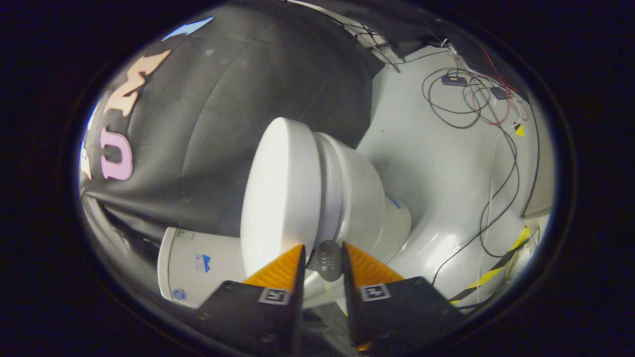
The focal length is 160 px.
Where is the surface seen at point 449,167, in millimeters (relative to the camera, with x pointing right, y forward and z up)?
(320, 312, 50)

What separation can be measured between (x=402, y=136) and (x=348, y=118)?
274 mm

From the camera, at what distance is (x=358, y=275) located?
83 mm

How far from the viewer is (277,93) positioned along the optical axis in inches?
19.09

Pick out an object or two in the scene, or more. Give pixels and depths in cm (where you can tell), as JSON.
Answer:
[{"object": "pale floor", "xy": [436, 163], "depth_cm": 35.1}, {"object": "bowl", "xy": [364, 198]}, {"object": "black cloth wall", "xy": [238, 99], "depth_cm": 44.4}, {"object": "white toilet", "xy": [327, 198]}, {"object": "white tank", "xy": [198, 265], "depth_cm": 31.0}]

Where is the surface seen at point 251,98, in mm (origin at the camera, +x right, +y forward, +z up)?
(-248, 459, 351)

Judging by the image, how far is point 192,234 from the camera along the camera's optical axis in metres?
0.398

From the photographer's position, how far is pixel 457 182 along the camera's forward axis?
0.285 metres

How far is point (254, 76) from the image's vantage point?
1.346 feet

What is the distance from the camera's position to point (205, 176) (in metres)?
0.565

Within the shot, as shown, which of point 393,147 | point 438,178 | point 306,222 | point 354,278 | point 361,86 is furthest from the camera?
point 361,86

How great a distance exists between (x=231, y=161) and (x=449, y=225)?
0.753m

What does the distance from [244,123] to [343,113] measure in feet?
1.319

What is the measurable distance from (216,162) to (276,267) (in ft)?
2.059

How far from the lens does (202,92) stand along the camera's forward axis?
365 mm

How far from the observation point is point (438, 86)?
338 millimetres

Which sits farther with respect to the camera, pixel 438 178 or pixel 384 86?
pixel 384 86

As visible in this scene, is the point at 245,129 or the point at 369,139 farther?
the point at 369,139
